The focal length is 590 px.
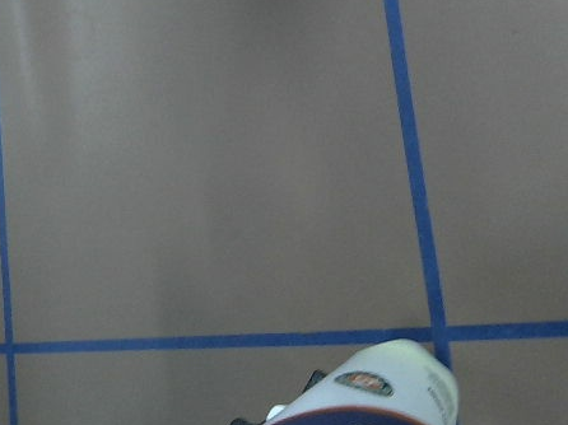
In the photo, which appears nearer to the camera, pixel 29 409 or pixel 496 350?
pixel 496 350

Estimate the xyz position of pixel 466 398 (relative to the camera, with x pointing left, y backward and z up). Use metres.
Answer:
(-0.118, -0.398, -0.121)

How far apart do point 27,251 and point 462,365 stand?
398 mm

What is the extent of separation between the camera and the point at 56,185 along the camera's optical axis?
1.761 feet

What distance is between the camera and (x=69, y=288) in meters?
0.530

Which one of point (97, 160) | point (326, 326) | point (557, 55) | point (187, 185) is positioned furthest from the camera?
point (97, 160)

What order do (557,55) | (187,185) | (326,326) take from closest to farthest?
(557,55) < (326,326) < (187,185)

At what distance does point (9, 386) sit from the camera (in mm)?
558

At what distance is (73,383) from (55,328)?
52 millimetres

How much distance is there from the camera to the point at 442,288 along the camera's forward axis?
40.4cm

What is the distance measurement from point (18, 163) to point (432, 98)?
0.392 m

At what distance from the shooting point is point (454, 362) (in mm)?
401

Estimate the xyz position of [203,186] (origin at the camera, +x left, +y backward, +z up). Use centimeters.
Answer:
(6.6, -47.6, 2.1)

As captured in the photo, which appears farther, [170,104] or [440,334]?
[170,104]

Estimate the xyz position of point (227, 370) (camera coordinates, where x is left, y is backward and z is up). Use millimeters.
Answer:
(45, -466, -124)

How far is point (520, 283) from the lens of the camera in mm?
386

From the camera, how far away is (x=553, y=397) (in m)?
0.379

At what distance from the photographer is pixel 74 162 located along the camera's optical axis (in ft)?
1.735

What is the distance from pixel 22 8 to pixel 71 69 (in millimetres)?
95

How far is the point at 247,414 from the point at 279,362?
5.0 cm

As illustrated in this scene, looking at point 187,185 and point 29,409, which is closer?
point 187,185

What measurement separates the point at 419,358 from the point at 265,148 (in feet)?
0.625

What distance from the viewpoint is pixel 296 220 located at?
444 millimetres
